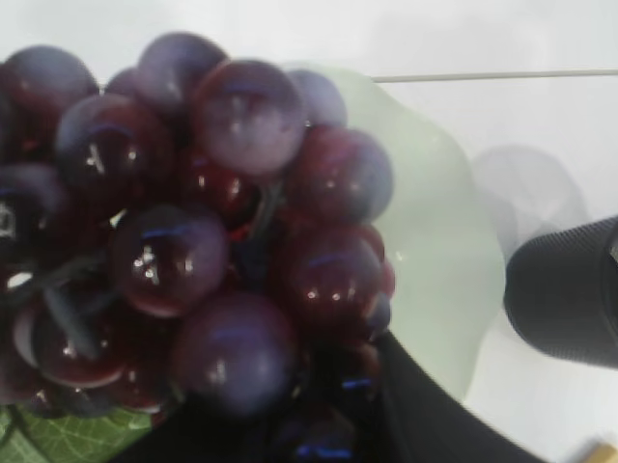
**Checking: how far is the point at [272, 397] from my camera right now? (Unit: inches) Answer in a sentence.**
The depth of the point at [272, 397] is 3.0 in.

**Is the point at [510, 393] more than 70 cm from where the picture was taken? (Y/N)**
N

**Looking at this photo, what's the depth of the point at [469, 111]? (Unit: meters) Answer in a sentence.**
The point at [469, 111] sits 0.326 m from the camera.

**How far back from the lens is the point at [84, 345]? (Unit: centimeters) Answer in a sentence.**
The point at [84, 345] has a depth from the camera of 8.2 cm.

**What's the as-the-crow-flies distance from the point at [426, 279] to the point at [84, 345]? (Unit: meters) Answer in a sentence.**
The actual distance between the point at [426, 279] and the point at [84, 345] is close to 0.218 m.

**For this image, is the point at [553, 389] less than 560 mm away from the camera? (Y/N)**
Y

